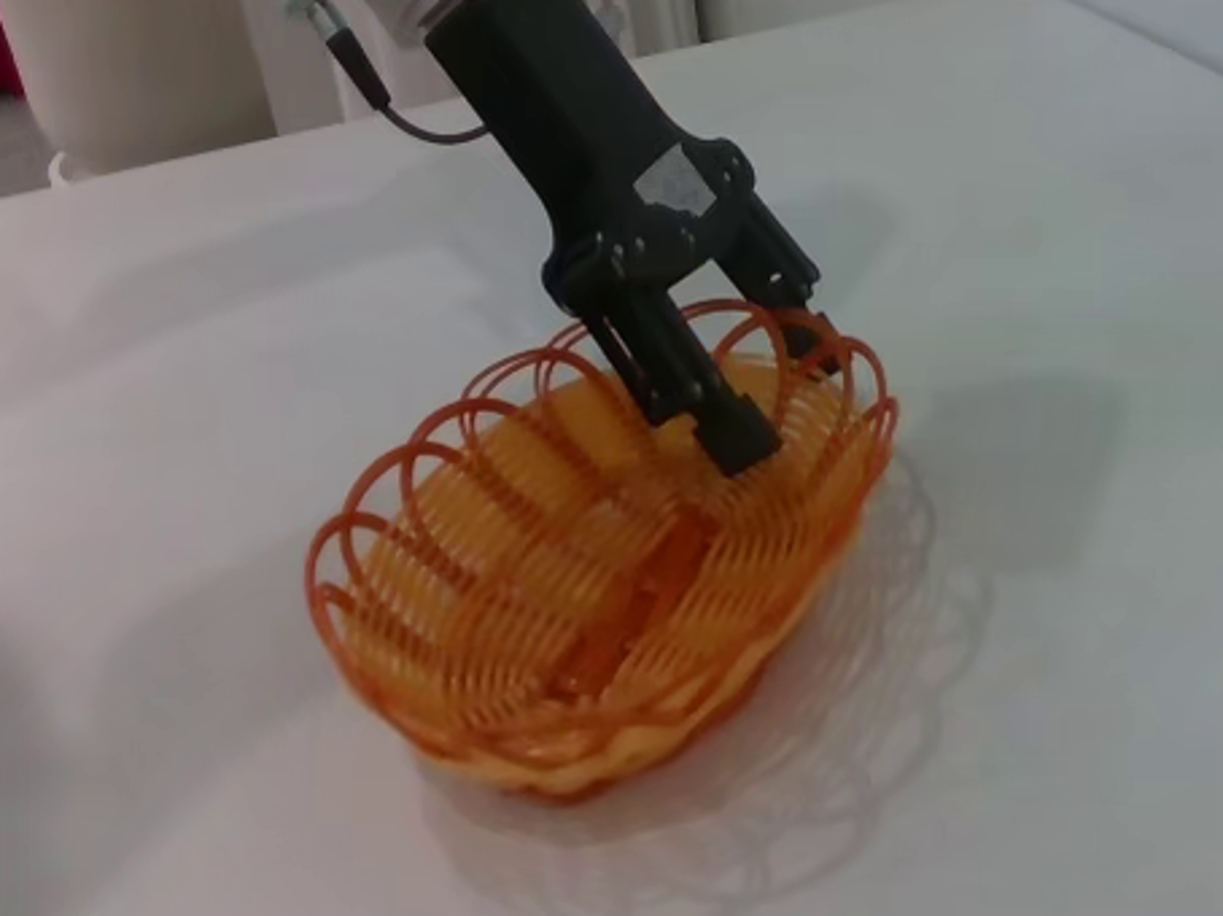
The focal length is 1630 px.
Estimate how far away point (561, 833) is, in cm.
36.1
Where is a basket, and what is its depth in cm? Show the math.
Location: (553, 639)
Opposite edges: (390, 726), (844, 340)
Apparent span = √((844 - 390)² + (726 - 340)²) = 596 px
True span ≈ 15.1 cm
Depth = focal length · true span / apparent span = 1630 · 15.1 / 596 = 41.3 cm
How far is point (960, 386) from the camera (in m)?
0.509
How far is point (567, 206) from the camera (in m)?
0.376
